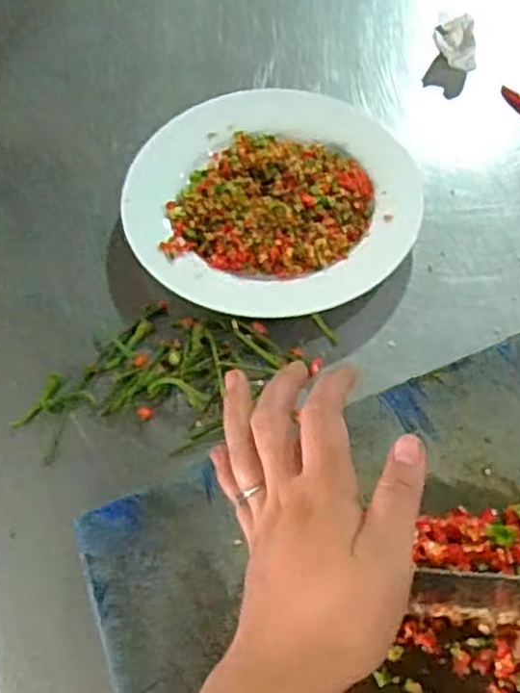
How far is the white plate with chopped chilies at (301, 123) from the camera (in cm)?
49.2
